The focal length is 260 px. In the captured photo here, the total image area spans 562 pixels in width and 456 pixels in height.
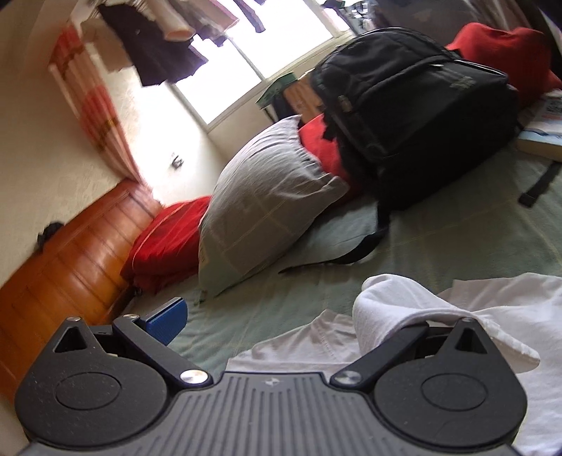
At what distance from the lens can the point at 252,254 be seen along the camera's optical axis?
1.864 feet

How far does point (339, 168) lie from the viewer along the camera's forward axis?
50.5cm

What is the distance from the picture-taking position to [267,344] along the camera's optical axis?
360mm

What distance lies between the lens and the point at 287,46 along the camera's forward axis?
196.4cm

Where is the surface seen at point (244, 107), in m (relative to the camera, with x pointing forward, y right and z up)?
(2.347, -0.277, 1.296)

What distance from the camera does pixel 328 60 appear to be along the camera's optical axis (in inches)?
18.57

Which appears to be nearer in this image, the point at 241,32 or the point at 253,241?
the point at 253,241

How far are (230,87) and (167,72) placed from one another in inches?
38.36

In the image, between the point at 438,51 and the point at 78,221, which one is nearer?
the point at 438,51

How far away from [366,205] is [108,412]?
53.4cm

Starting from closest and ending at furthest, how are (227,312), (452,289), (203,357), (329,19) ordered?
(452,289) → (203,357) → (227,312) → (329,19)

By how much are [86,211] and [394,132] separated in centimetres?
153.9

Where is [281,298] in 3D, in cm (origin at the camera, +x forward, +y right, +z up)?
(44.7, 1.6, -10.6)

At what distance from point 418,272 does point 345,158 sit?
0.240 m

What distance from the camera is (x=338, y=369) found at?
0.250m

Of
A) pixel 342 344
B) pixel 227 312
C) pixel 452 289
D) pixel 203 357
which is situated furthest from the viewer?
pixel 227 312

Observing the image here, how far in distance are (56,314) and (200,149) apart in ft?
6.680

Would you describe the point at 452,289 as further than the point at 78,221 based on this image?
No

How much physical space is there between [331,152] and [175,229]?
2.383 ft

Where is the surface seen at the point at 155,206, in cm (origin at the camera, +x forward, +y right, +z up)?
(161.2, -77.7, 20.9)

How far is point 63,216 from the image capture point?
1.117m

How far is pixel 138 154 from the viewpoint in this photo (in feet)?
5.861

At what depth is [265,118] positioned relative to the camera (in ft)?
7.553
